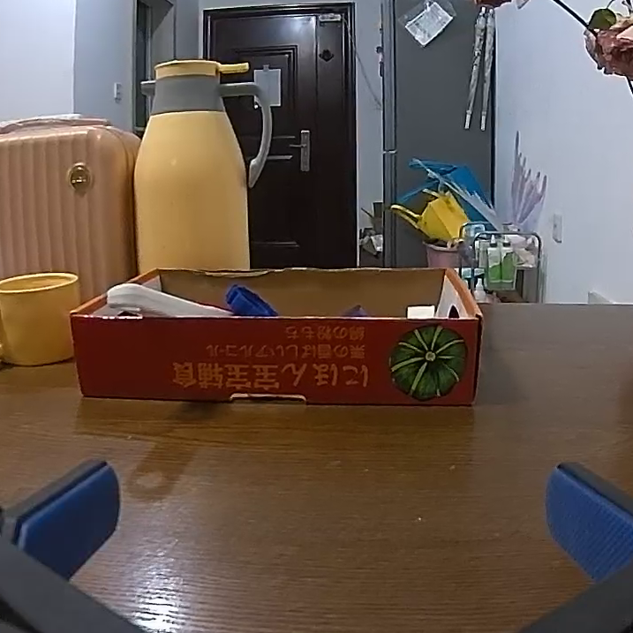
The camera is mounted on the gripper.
Q: Locate the pink ribbed case at pixel <25, 206> first; is the tall yellow thermos jug on its left or right side in the image?
A: Right
Q: Which 3D move takes the shallow orange cardboard box at pixel <276, 360> to the pink ribbed case at pixel <25, 206>, stated as camera left/right, up/down and forward/back distances?
A: 33.5 centimetres to the left / 16.7 centimetres up / 23.4 centimetres forward
Q: relative to the camera, is the shallow orange cardboard box at pixel <276, 360> farther or closer than the tall yellow thermos jug?
A: Closer
